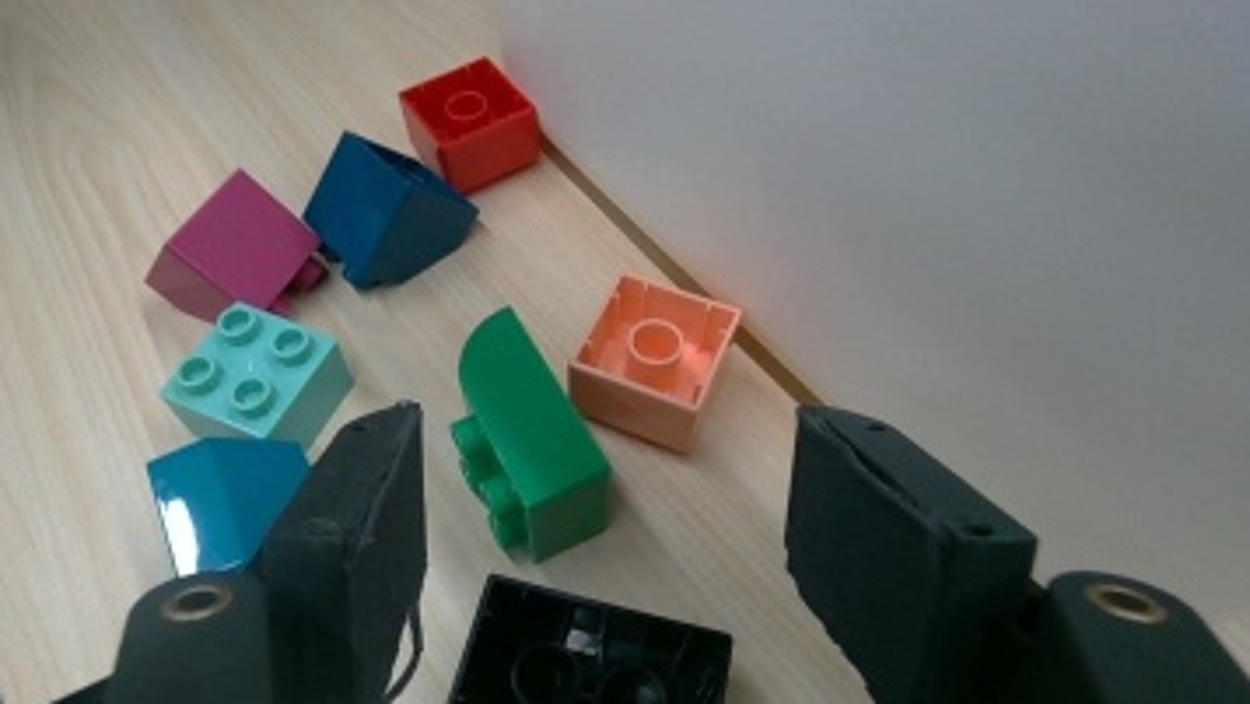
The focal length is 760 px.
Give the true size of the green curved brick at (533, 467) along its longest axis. 5.1 cm
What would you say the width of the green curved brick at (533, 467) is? 2.7 cm
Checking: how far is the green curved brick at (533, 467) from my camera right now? 15.3 cm
